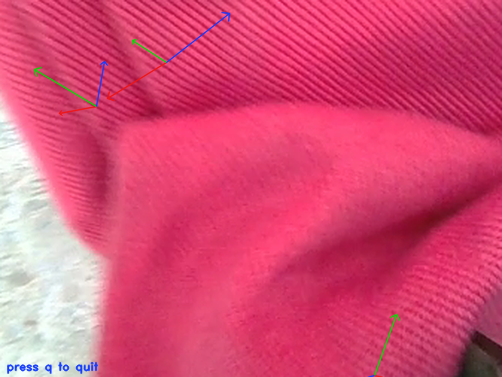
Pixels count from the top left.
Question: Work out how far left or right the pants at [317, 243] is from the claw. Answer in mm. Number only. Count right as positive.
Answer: +19

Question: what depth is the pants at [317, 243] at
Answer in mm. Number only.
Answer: 99

